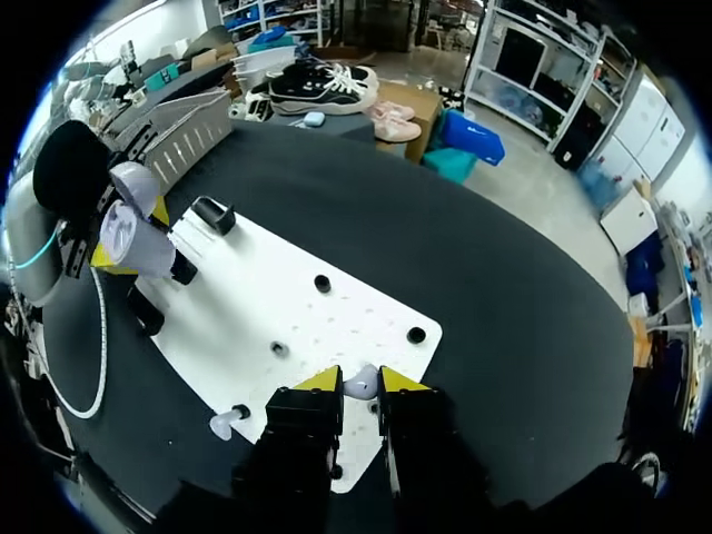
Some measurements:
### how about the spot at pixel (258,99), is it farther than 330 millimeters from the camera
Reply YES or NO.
YES

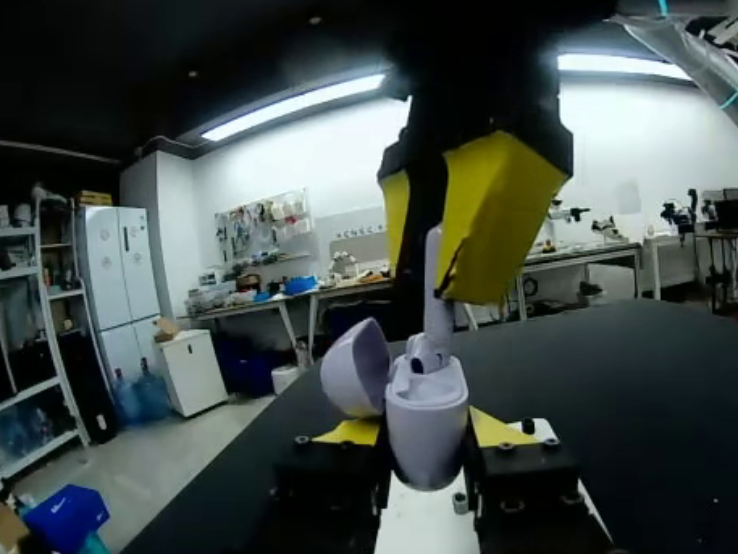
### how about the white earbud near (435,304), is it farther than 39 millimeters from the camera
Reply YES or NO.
YES

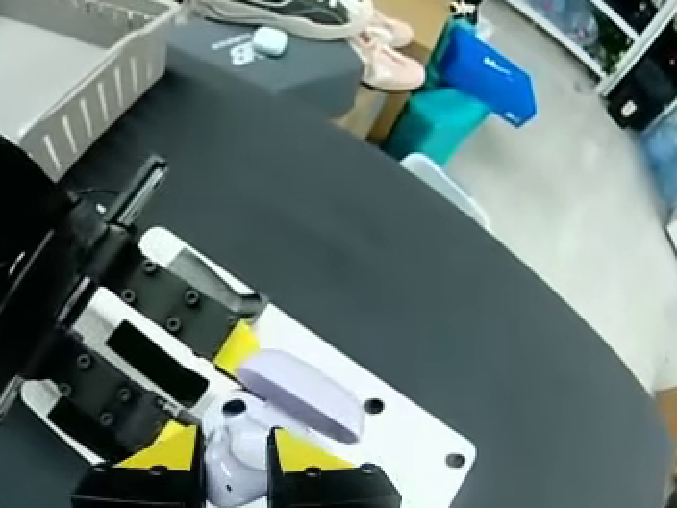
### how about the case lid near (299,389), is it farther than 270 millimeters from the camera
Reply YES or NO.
NO

